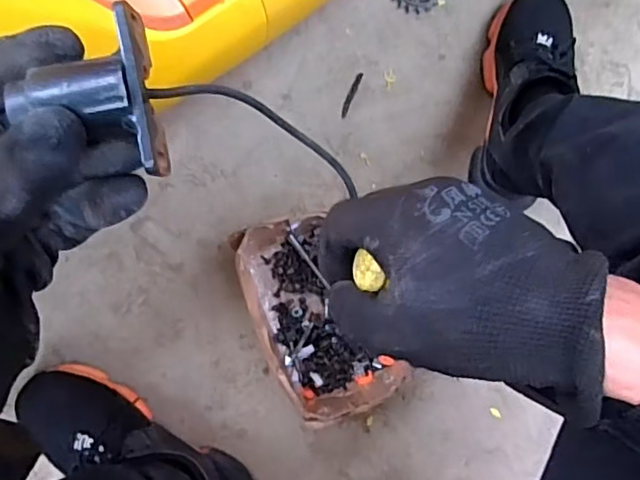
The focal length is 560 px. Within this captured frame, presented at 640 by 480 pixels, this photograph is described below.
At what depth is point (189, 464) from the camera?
550 mm

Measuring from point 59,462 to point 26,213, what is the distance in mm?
512

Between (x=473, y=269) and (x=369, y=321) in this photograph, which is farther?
(x=369, y=321)

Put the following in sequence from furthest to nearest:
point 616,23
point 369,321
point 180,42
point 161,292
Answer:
point 616,23
point 161,292
point 180,42
point 369,321

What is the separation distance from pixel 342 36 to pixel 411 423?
0.483 m

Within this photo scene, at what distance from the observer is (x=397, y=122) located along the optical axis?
69.4 cm

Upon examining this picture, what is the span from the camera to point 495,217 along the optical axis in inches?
8.93

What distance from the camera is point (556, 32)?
0.635 meters

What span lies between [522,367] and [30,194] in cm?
17.7

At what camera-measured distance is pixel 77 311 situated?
651mm

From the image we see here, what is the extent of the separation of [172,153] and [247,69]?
14.3 cm

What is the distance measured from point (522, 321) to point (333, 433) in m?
0.492

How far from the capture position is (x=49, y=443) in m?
0.591

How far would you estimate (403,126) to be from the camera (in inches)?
27.34

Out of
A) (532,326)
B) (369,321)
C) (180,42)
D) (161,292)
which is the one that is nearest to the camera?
(532,326)

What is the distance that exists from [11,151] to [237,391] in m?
0.520

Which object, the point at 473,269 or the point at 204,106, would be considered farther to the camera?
the point at 204,106

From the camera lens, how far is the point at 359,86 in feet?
2.282

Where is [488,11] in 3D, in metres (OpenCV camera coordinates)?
(0.218, -0.295, 0.715)

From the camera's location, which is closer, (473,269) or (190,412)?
(473,269)

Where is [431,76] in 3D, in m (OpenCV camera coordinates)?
(0.141, -0.208, 0.704)

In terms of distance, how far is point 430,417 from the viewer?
26.07 inches

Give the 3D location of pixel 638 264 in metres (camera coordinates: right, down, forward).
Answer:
(0.196, 0.015, 0.343)
